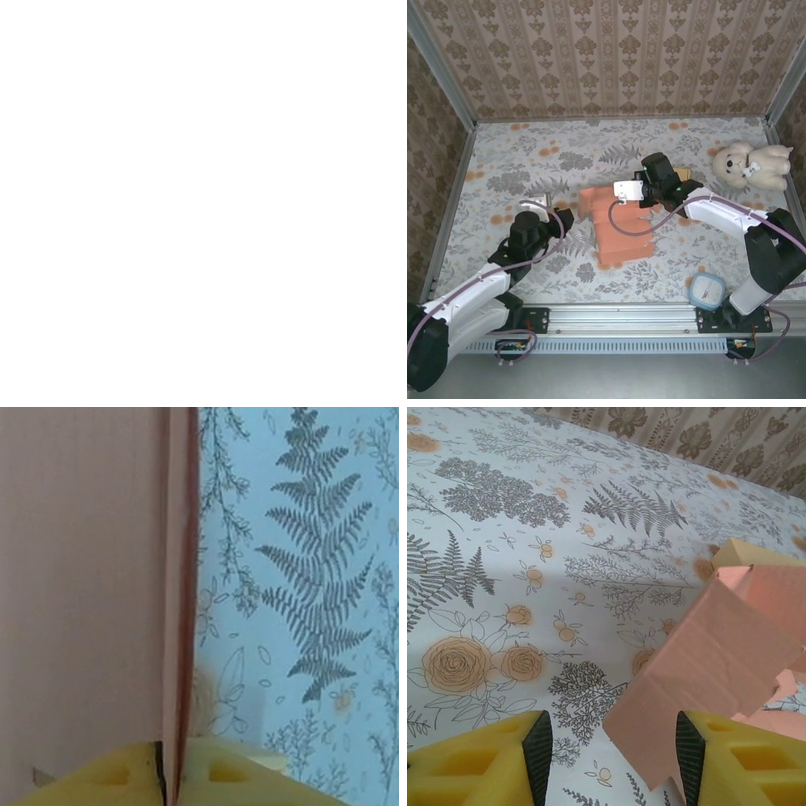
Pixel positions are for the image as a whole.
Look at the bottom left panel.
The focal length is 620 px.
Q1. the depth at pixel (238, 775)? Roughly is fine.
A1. 8 cm

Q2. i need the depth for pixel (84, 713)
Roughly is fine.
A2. 12 cm

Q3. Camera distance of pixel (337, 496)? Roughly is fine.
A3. 33 cm

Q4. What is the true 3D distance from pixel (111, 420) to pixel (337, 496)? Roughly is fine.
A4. 25 cm

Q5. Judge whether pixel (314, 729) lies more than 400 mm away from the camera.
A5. No

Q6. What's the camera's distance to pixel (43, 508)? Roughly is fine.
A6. 11 cm

